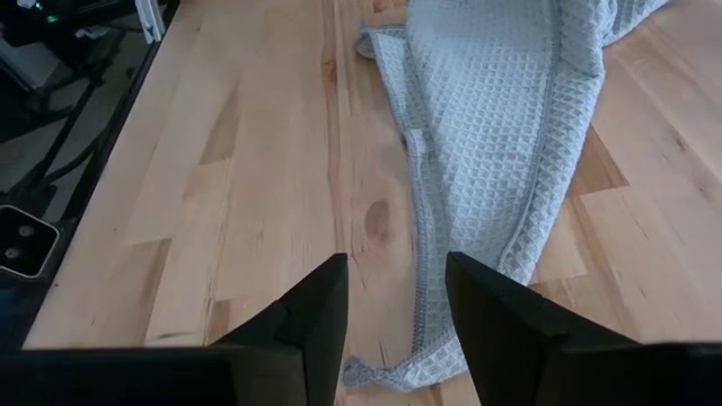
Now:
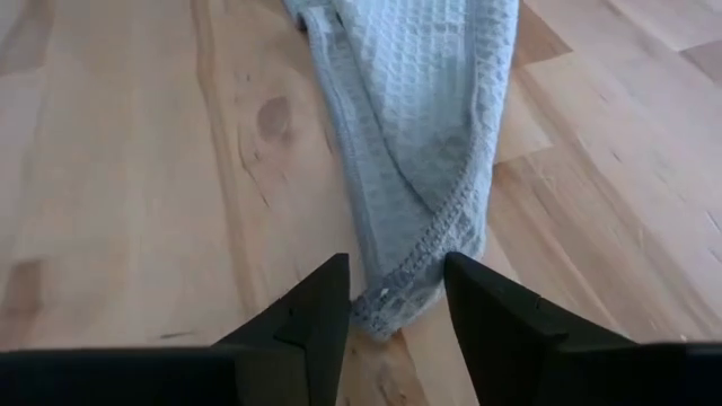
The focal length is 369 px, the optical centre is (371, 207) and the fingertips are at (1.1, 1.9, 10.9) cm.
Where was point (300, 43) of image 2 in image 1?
[402, 155]
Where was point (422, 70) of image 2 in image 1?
[489, 195]
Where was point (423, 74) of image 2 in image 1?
[489, 200]
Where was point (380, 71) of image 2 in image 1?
[455, 195]
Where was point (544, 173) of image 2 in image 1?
[574, 297]
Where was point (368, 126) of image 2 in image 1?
[440, 237]
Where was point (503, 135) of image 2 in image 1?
[547, 259]
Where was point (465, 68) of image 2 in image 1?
[523, 201]
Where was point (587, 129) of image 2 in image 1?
[622, 262]
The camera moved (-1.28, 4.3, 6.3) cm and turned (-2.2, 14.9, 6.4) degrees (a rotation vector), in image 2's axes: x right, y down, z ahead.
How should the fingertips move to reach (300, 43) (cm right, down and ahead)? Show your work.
In image 1: (402, 155)
Lens distortion: small
Corrected for the turn = (402, 155) rotated by (2.2, -14.9, -6.4) degrees = (298, 142)
Shift in y = 142 − 43 = 99 px
Pixels from centre = 142 − 207 = -65 px
Depth = (focal length × move down − pixels from centre × move ahead) / shift = (369 × 4.3 − (-65) × 6.3) / 99 = (1586.7 − (-409.5)) / 99 = 1996.2 / 99 = 20.2 cm
Right of the camera = (x − centre x) × depth / focal length = (300 − 371) × 20.2 / 369 = -3.9 cm
Down from the camera = (y − centre y) × depth / focal length = (43 − 207) × 20.2 / 369 = -9.0 cm
From the fingertips = (right, down, depth) − fingertips = (-3.9, -9.0, 20.2) − (1.1, 1.9, 10.9) = (-5.0, -10.9, 9.3) cm
Would closing now pinch that exact spot? no
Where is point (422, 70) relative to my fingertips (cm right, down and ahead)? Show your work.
In image 1: (489, 195)
Lens distortion: small
Corrected for the turn = (489, 195) rotated by (2.2, -14.9, -6.4) degrees = (387, 174)
Shift in y = 174 − 70 = 104 px
Pixels from centre = 174 − 207 = -33 px
Depth = (focal length × move down − pixels from centre × move ahead) / shift = (369 × 4.3 − (-33) × 6.3) / 104 = (1586.7 − (-207.9)) / 104 = 1794.6 / 104 = 17.3 cm
Right of the camera = (x − centre x) × depth / focal length = (422 − 371) × 17.3 / 369 = 2.4 cm
Down from the camera = (y − centre y) × depth / focal length = (70 − 207) × 17.3 / 369 = -6.4 cm
From the fingertips = (right, down, depth) − fingertips = (2.4, -6.4, 17.3) − (1.1, 1.9, 10.9) = (1.3, -8.3, 6.4) cm
Would closing now pinch that exact spot? no
